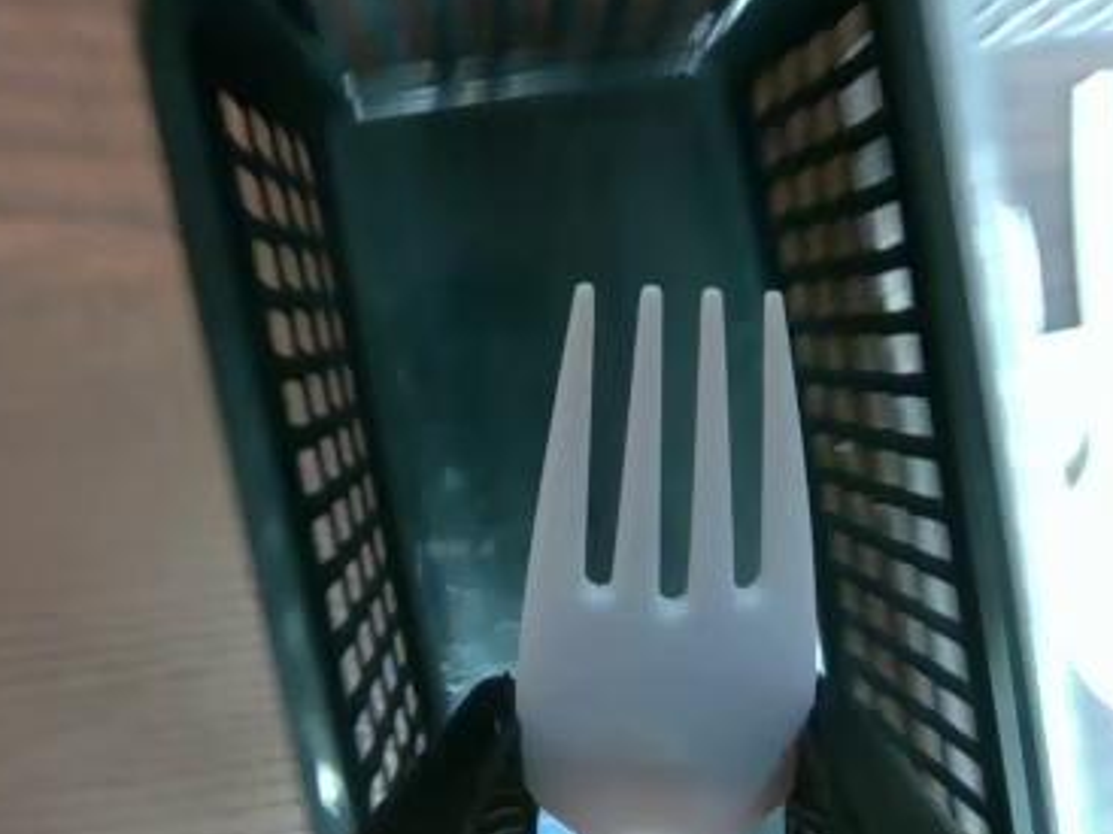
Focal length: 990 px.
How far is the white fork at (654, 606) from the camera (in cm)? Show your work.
True size ~ 2.6 cm
Opposite edges: (526, 606), (814, 606)
Size in the image = 814 - 526 = 288 px
Distance from the camera = focal length * true size / size in the image = 990 * 2.6 / 288 = 8.9 cm
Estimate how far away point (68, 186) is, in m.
0.23
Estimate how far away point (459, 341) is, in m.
0.24
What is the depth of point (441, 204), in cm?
23.5
